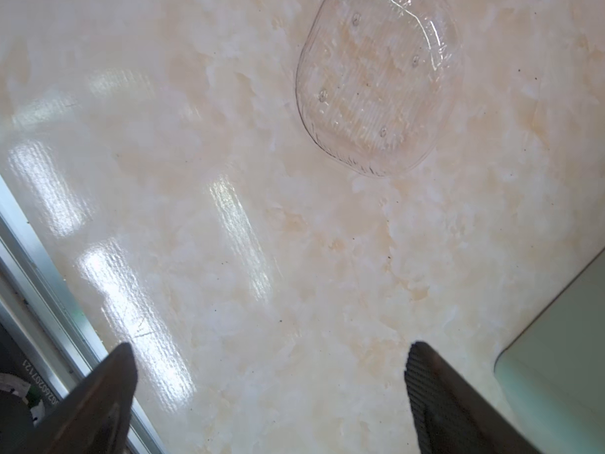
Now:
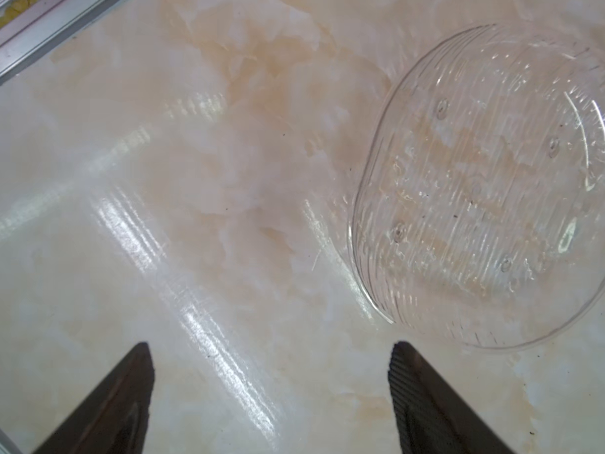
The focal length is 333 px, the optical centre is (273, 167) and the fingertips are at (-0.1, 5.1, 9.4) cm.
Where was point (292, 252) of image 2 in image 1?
[253, 94]
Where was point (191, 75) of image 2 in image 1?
out of view
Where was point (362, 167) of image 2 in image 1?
[303, 45]
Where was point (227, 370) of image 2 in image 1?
[198, 174]
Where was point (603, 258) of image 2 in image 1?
[436, 140]
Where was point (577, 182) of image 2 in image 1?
[427, 87]
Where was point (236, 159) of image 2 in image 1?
[226, 19]
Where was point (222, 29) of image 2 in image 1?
out of view
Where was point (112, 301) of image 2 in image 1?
[122, 103]
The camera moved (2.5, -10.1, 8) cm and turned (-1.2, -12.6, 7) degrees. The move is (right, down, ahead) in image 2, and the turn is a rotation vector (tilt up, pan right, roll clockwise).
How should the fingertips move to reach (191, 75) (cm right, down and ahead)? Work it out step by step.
Same point in image 1: out of view, so can't triangulate
Depth ~ 15.4 cm
Right of the camera ~ -3.8 cm
Down from the camera ~ -4.0 cm
From the fingertips = (right, down, depth) - fingertips = (-3.8, -4.0, 15.4) - (-0.1, 5.1, 9.4) = (-3.7, -9.1, 6.0) cm
Would the fingertips close on that exact spot? no
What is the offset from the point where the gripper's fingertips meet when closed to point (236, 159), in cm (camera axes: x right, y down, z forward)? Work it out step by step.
Same point in image 1: (226, 19)
Lens distortion: small, but non-square pixels can throw off triangulation
Depth ~ 16.2 cm
Right of the camera = (x - centre x) * depth / focal length = (236 - 273) * 16.2 / 333 = -1.8 cm
Down from the camera = (y - centre y) * depth / focal length = (159 - 167) * 16.2 / 333 = -0.4 cm
From the fingertips = (right, down, depth) - fingertips = (-1.8, -0.4, 16.2) - (-0.1, 5.1, 9.4) = (-1.7, -5.5, 6.8) cm
Would the fingertips close on that exact spot? no
